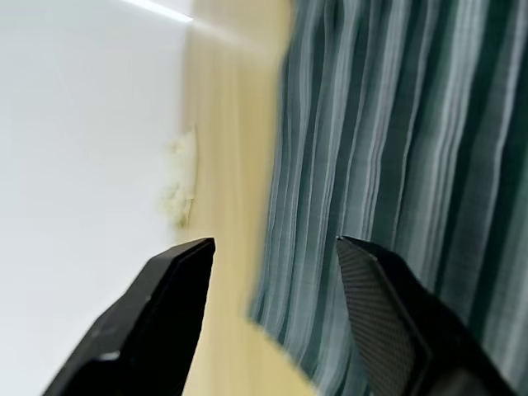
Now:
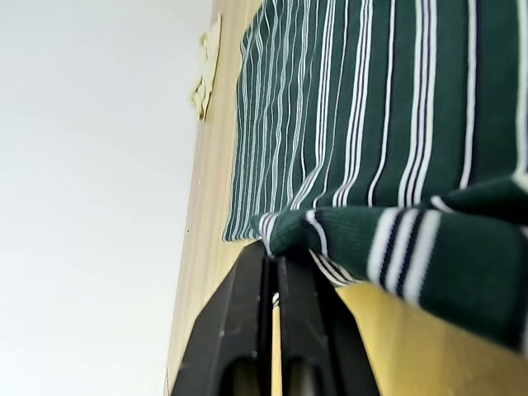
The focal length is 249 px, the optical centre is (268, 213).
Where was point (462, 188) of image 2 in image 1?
moved
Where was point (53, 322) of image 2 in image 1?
out of view
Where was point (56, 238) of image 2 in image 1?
out of view
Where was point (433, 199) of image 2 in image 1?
moved
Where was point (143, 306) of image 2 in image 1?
out of view
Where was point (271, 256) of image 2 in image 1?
on the gripper
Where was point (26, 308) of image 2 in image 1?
out of view
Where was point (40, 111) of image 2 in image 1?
out of view
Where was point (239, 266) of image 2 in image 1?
on the gripper
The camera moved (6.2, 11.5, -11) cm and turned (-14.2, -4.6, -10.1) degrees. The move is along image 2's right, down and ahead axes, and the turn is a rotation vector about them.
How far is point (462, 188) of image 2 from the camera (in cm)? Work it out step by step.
Same point in image 1: it moved, so can't triangulate
Estimated depth ~ 8.4 cm
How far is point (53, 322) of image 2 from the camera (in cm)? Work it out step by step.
Same point in image 1: out of view, so can't triangulate
Estimated depth ~ 52.0 cm
